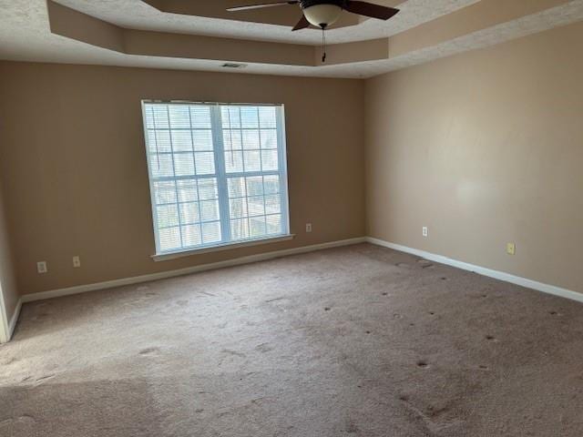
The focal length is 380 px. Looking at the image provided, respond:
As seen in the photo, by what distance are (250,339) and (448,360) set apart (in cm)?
142

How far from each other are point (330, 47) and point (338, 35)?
0.40 m

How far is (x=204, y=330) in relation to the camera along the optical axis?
10.4 feet

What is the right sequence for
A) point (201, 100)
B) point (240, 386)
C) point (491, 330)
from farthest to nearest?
point (201, 100) > point (491, 330) > point (240, 386)

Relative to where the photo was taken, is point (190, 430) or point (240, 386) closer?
point (190, 430)

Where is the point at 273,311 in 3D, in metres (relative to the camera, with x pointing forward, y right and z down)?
(3.45, -0.16, 0.84)

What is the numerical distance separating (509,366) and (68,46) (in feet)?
13.5

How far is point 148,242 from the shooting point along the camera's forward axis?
174 inches

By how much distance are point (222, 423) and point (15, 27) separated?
3.00 m

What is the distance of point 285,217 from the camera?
5.29m

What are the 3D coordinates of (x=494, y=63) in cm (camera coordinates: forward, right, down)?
(387, 204, -156)

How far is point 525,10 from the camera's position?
2979 mm

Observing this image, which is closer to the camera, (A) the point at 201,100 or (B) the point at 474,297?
(B) the point at 474,297

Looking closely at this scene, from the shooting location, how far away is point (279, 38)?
3.99m

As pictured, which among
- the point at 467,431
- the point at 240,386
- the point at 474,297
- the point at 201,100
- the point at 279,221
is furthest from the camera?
the point at 279,221

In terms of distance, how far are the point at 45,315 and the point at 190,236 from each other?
5.53ft

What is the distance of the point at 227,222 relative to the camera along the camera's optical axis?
4.89 metres

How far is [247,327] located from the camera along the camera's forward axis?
3.17m

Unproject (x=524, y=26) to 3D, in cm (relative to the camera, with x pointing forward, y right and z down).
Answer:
(328, 199, -164)

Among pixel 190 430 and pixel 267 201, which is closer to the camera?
pixel 190 430

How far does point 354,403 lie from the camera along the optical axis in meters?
2.16

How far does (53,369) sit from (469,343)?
9.62 feet

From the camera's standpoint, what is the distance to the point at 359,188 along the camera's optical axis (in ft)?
19.0
